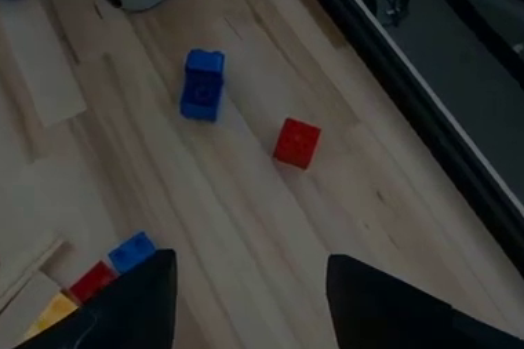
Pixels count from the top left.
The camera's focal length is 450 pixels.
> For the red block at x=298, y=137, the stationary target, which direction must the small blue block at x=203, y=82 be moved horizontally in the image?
Right.
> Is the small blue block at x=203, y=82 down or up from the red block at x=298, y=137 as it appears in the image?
Up.
